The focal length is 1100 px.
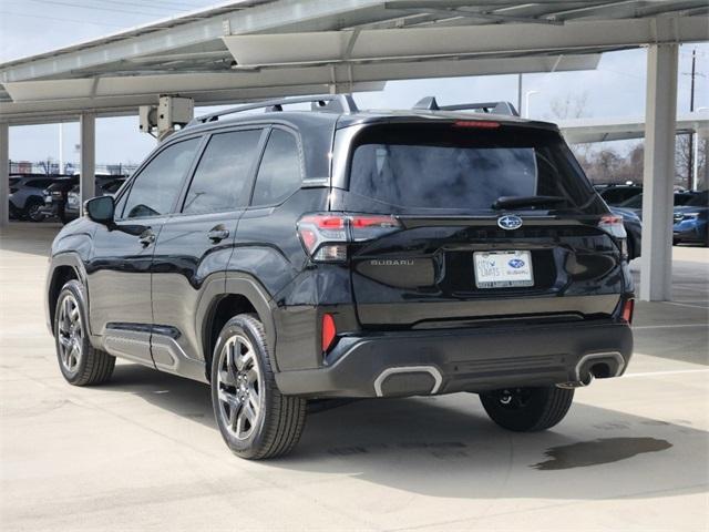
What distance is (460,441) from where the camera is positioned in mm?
6309

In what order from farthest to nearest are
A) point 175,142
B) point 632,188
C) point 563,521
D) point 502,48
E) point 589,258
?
point 632,188
point 502,48
point 175,142
point 589,258
point 563,521

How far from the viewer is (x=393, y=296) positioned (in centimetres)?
516

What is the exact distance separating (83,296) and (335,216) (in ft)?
10.2

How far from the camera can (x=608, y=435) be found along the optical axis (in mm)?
6531

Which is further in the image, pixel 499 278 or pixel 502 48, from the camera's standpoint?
pixel 502 48

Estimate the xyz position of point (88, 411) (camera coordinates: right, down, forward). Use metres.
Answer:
(-1.71, 0.93, 7.02)

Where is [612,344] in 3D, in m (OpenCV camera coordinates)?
(1.33, 0.40, 5.67)

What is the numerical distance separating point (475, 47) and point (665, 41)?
2932mm

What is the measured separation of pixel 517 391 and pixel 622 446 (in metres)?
0.72

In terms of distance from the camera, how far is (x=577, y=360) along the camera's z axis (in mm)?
5551

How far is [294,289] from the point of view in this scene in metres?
5.25

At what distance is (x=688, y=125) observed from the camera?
5906 cm

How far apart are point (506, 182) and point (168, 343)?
2242 millimetres

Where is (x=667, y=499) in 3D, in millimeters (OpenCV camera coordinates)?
(1475, 1099, 5164)

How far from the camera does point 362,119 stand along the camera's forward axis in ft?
18.0

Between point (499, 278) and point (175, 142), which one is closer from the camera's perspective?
point (499, 278)

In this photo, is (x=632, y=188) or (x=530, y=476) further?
(x=632, y=188)

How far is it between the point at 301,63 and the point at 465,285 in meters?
12.7

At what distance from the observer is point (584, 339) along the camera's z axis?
5566mm

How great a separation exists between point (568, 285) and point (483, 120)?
0.96m

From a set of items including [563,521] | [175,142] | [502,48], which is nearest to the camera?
[563,521]

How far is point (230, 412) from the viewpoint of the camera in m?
5.85
